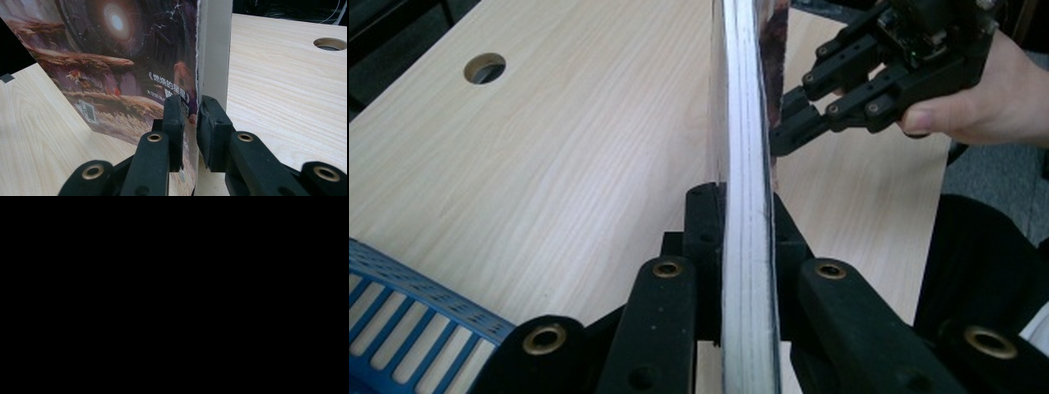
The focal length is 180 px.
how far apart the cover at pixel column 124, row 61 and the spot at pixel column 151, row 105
around 46 mm

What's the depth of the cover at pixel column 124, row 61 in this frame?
around 122 mm

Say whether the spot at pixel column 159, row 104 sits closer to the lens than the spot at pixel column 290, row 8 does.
yes

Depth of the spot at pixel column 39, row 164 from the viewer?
around 230 mm

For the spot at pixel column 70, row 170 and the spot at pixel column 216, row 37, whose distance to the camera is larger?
the spot at pixel column 70, row 170

